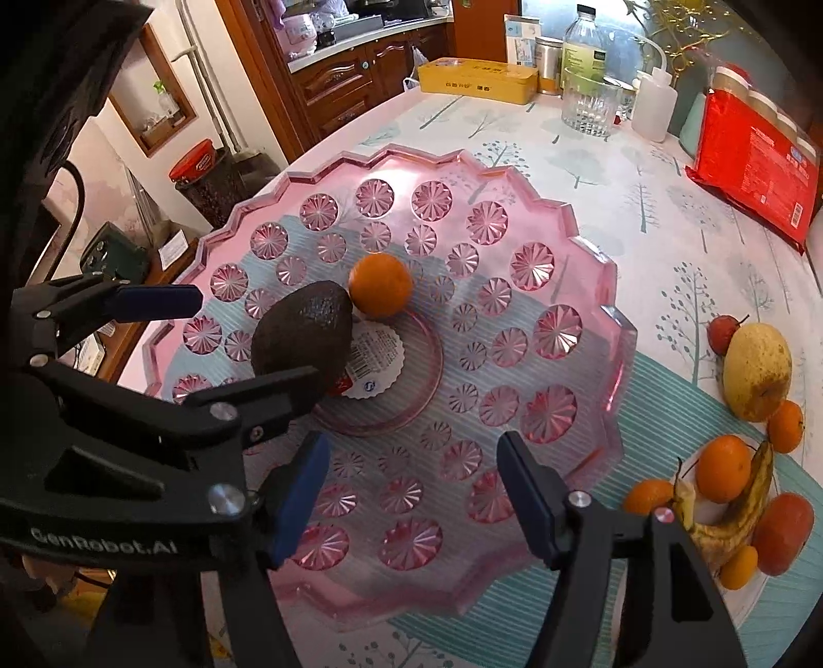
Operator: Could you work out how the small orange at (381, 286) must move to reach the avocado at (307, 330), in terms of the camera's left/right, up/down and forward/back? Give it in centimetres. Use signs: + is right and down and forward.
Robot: -3.8, 2.7, -1.9
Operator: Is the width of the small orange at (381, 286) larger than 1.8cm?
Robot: Yes
